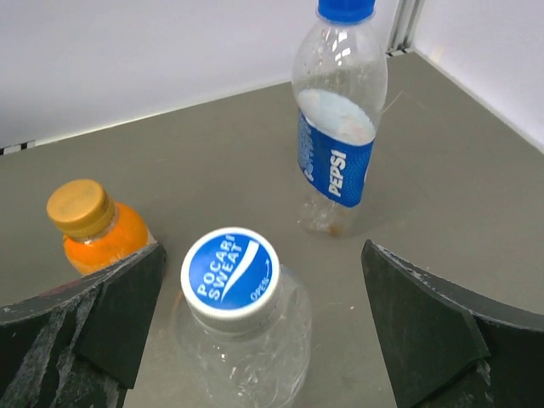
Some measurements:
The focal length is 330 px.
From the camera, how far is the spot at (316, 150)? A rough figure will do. approx. 0.26 m
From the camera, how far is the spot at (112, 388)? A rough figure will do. approx. 0.10 m
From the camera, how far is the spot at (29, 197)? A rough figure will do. approx. 0.39 m
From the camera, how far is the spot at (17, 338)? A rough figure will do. approx. 0.06 m
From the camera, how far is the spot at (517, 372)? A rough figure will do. approx. 0.06 m
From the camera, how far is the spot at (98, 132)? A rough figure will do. approx. 0.45 m
